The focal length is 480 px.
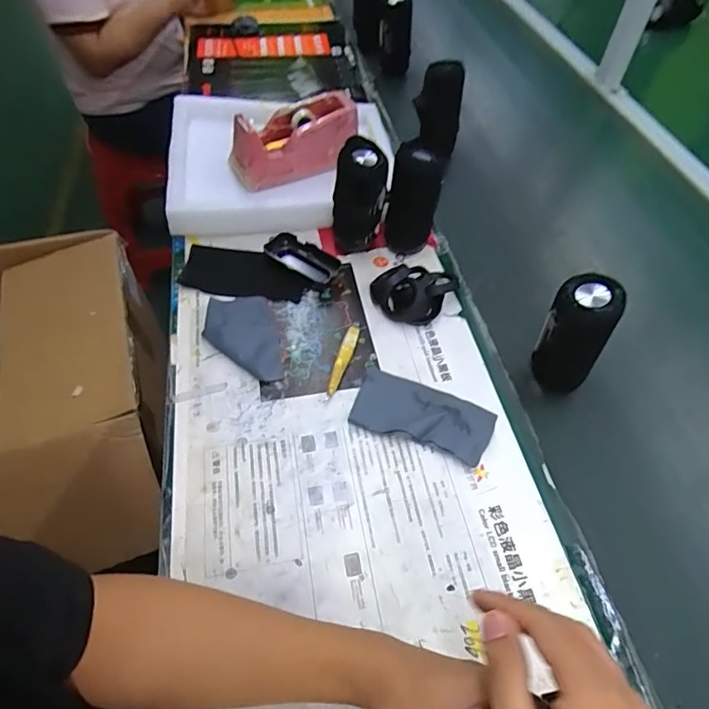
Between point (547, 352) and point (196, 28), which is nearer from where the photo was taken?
point (547, 352)

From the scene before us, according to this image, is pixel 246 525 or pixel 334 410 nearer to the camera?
pixel 246 525

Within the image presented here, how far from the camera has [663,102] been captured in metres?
1.555

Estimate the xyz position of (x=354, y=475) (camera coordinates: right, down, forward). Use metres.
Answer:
(0.000, 0.128, 0.503)

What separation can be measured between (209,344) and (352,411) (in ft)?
0.660

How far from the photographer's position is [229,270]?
676mm

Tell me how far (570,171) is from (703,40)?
644mm

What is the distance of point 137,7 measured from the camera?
3.648 feet

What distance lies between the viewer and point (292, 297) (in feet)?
2.126

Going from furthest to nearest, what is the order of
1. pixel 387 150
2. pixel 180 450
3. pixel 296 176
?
1. pixel 387 150
2. pixel 296 176
3. pixel 180 450

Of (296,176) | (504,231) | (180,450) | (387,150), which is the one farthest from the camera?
(504,231)

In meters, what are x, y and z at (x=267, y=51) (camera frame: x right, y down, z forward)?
(-0.212, -0.745, 1.191)

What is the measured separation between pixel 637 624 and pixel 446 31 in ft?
3.865

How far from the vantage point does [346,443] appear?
20.66 inches

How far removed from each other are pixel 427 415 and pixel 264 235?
37.6cm

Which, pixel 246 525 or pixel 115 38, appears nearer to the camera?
pixel 246 525

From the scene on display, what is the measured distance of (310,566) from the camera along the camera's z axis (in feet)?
1.465

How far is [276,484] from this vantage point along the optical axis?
0.496 m

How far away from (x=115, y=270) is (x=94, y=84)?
0.806m

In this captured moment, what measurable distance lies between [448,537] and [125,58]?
1453 mm

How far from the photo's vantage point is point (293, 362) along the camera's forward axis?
1.936ft

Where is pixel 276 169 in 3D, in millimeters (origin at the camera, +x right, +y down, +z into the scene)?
(-122, -288, 752)

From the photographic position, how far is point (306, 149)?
2.450ft
